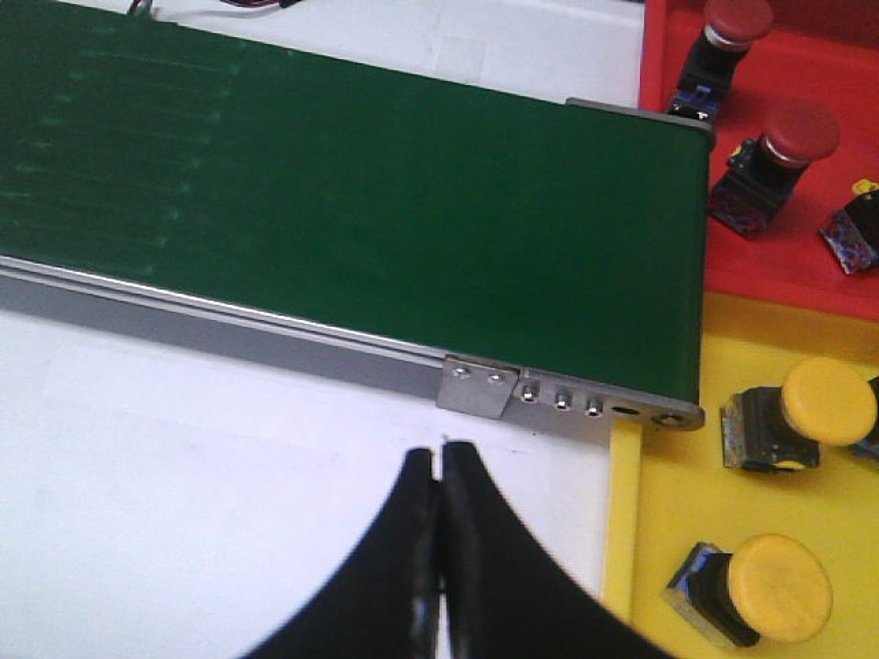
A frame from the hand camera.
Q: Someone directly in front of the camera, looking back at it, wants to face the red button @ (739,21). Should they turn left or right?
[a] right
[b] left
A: [b] left
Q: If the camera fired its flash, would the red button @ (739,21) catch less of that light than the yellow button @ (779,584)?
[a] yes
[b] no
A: [a] yes
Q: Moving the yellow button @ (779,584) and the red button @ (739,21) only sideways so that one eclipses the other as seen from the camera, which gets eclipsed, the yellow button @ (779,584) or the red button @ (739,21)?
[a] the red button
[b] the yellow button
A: [a] the red button
